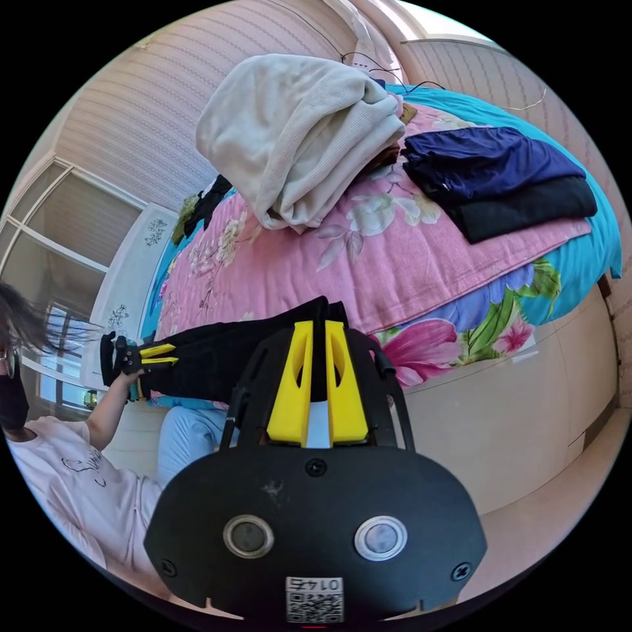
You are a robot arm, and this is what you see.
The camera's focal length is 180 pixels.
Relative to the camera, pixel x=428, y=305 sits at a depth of 16.5 cm.
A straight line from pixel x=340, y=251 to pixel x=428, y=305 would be 12.7 cm long.
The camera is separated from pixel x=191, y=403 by 44.9 cm.
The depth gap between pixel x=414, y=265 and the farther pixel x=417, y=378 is 3.2 cm.
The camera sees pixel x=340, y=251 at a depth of 22.8 cm.
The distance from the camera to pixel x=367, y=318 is 20.1 cm.
